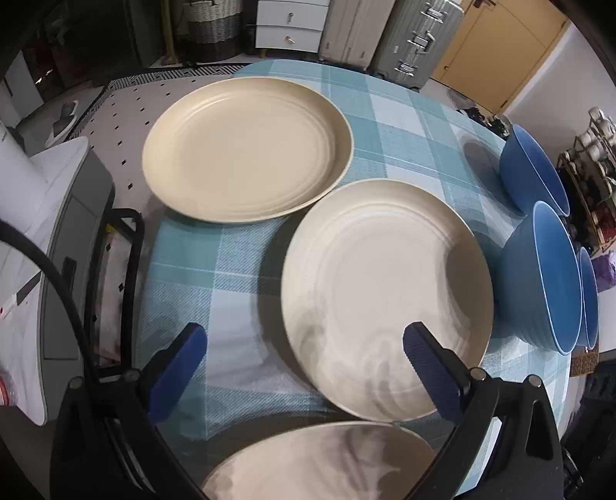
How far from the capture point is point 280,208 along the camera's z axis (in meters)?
0.18

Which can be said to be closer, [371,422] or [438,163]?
[371,422]

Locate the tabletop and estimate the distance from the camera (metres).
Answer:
(216, 265), 0.169 metres

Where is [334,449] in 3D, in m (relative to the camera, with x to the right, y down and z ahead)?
(0.021, 0.137, 0.125)

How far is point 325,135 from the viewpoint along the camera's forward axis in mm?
216

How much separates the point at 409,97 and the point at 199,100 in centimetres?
31.9

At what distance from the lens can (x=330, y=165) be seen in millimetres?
201

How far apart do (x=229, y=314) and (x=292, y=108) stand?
21.6cm

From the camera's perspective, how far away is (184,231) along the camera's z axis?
0.17m

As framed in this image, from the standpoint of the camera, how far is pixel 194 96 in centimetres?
19.1

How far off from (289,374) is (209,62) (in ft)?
5.04

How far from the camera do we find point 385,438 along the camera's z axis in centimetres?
12.5

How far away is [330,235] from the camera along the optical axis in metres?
0.18

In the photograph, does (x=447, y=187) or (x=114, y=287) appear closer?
(x=447, y=187)

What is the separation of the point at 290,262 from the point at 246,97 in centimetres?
19.8

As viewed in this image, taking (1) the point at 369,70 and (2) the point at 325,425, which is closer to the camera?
(2) the point at 325,425

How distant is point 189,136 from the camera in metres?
0.19

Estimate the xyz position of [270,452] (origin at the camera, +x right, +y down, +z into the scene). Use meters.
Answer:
(-0.023, 0.129, 0.114)
